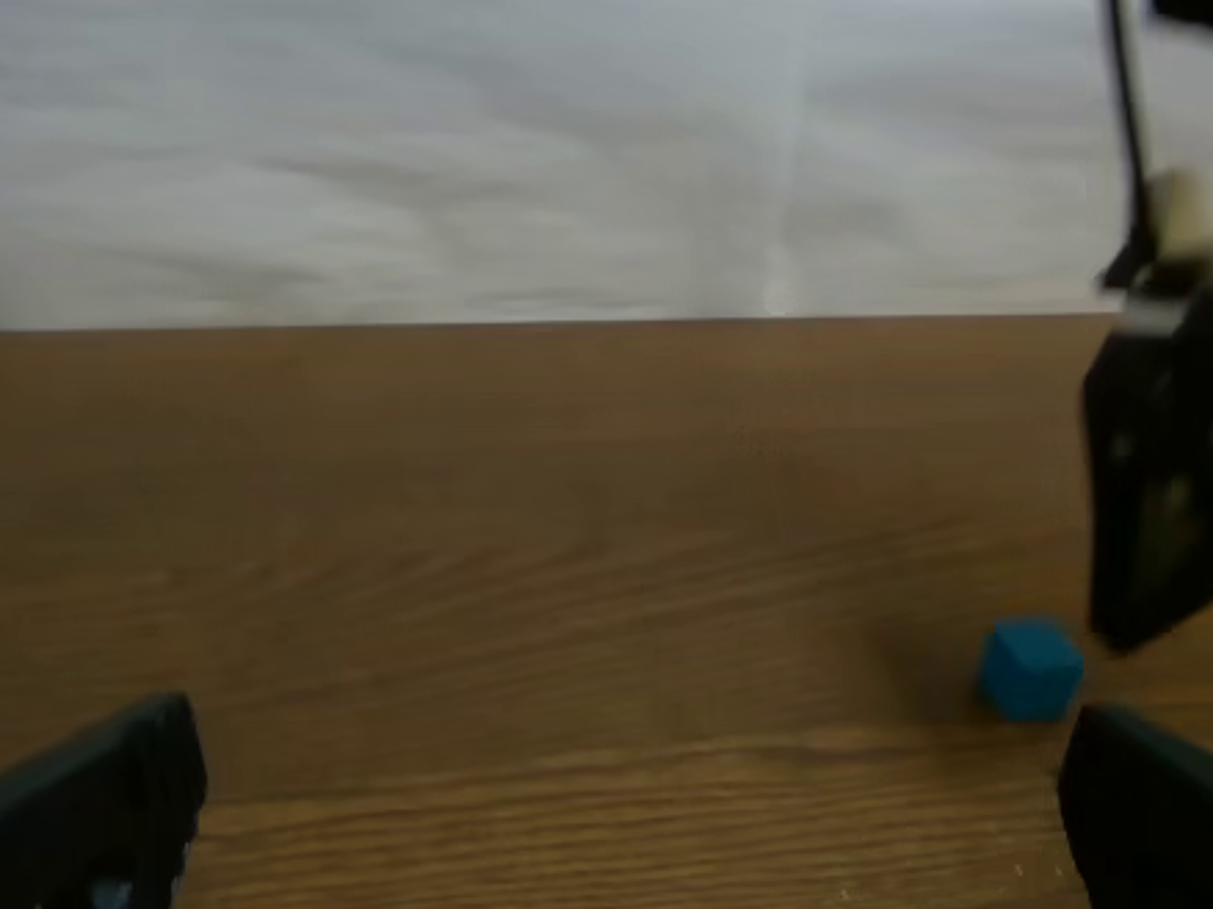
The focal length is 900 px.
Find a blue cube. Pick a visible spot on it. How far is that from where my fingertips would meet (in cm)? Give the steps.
Where the fingertips would meet: at (623, 756), depth ≈ 9.6 cm
Blue cube: at (1032, 675), depth ≈ 33.2 cm
Ahead = object depth - fingertip depth = 33.2 - 9.6 = 23.6 cm
Right of the fingertips ≈ 15.3 cm
Down from the fingertips ≈ 5.8 cm
Total distance = √(ahead² + right² + down²) = √(23.6² + 15.3² + 5.8²) = 28.7 cm
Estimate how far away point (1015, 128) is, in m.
0.642
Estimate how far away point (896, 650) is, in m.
0.373
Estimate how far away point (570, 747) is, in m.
0.318
